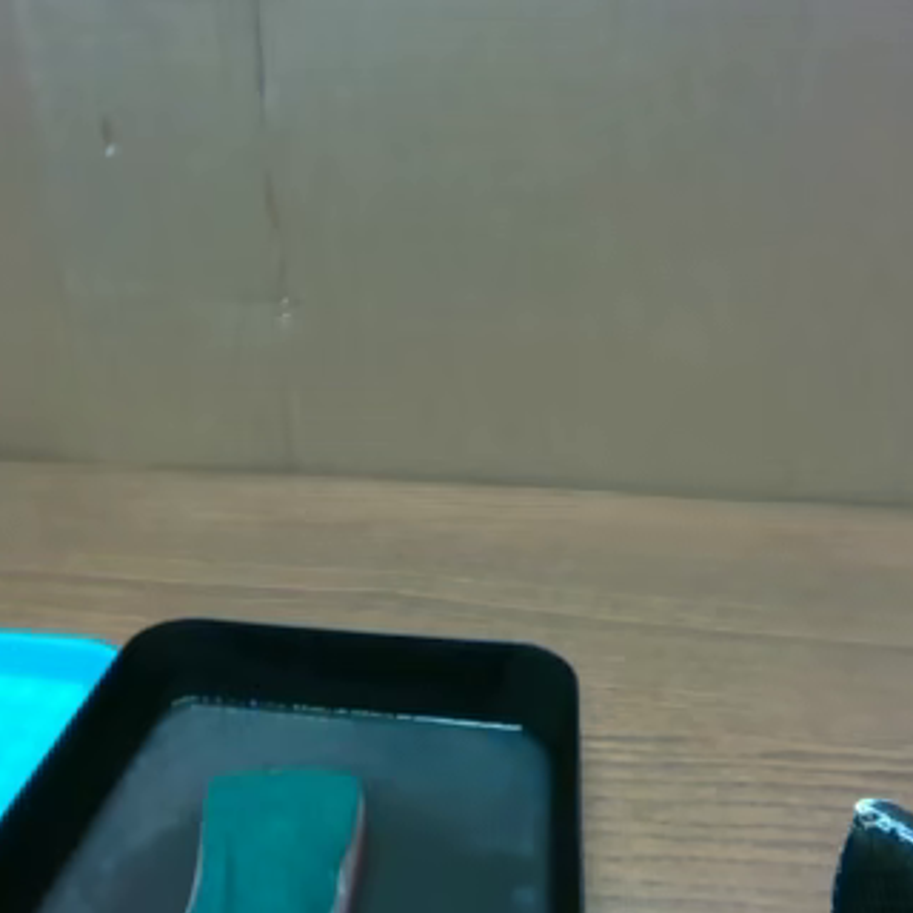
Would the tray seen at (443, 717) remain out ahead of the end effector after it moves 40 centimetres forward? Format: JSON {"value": false}
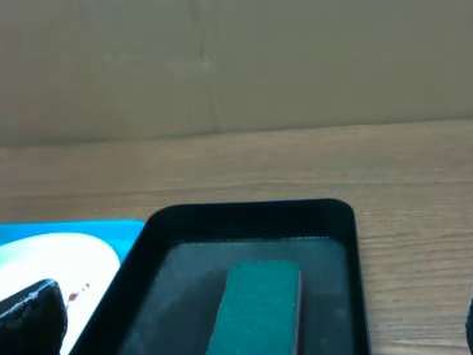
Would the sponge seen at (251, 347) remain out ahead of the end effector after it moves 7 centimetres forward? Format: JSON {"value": true}
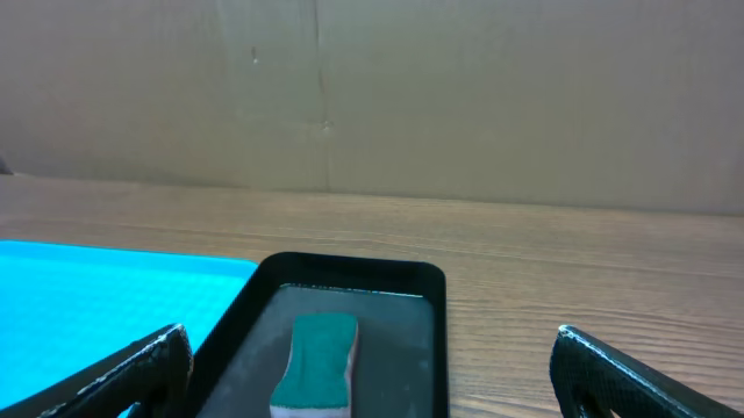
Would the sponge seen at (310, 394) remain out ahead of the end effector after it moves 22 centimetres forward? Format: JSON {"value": false}
